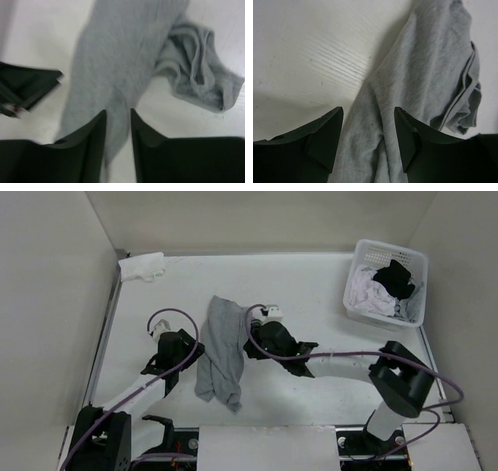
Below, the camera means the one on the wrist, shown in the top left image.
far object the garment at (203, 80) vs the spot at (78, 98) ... spot at (78, 98)
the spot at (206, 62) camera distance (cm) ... 17.9
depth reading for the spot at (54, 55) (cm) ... 33.5
